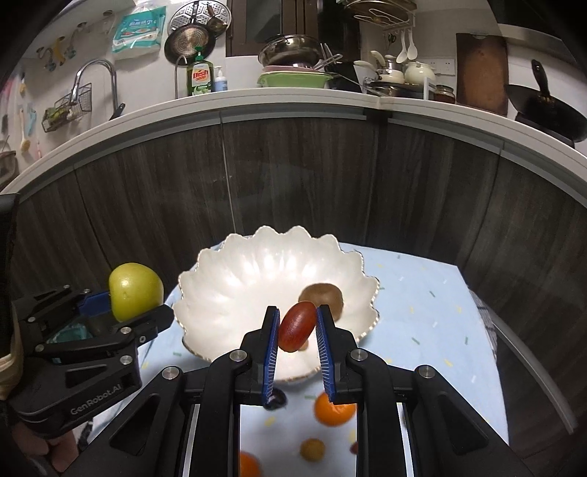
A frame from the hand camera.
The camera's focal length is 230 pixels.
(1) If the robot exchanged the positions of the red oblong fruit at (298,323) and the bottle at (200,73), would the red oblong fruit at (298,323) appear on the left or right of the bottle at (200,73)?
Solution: left
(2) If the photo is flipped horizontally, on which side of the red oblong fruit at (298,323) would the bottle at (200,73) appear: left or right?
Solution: right
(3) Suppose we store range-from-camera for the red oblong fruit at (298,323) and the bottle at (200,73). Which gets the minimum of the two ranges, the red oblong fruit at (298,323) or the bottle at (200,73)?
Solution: the red oblong fruit
